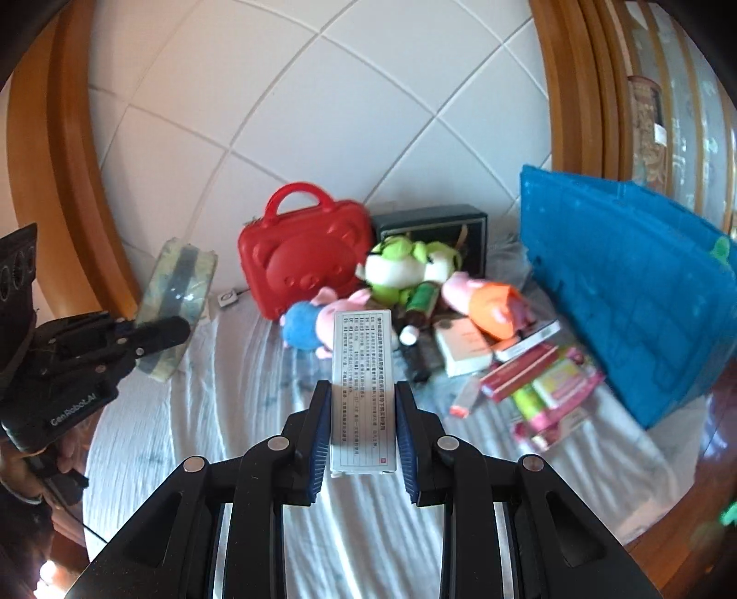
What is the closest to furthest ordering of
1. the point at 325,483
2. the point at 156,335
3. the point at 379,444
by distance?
the point at 379,444 < the point at 156,335 < the point at 325,483

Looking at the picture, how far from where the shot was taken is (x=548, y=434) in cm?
31.4

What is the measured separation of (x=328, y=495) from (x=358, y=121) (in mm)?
834

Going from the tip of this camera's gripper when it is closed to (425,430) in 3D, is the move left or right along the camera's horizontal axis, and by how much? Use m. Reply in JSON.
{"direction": "right", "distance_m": 0.019}

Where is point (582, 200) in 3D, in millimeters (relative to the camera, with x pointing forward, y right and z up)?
(336, 365, 188)

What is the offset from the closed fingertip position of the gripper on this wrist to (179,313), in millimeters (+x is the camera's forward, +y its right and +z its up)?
(21, -115, 37)

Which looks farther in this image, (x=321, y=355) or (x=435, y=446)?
(x=321, y=355)

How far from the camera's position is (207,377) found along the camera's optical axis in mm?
539

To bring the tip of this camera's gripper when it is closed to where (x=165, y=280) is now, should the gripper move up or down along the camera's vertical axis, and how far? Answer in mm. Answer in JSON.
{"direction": "up", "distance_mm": 57}

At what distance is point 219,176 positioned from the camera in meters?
0.654

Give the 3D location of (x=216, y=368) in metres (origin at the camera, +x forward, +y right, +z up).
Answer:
(0.549, -0.314, -0.116)

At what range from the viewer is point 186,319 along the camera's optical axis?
154mm

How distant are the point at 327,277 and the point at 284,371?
8.41 inches

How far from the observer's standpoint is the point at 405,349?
1.632 ft

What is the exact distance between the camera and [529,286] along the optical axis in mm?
618

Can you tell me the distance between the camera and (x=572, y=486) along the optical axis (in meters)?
0.248

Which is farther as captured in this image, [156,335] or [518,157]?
[518,157]

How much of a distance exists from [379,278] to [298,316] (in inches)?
6.88

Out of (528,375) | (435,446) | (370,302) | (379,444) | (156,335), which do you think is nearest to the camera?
(435,446)

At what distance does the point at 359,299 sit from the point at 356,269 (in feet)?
0.390

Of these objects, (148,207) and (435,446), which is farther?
(148,207)

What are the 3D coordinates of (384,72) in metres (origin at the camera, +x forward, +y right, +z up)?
(0.571, 0.062, 0.670)

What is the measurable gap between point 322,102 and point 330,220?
0.381 m

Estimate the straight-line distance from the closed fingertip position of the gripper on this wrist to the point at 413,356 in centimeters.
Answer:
36.2

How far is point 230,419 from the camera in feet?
1.446

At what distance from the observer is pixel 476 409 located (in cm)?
39.6

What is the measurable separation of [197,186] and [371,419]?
2.713 feet
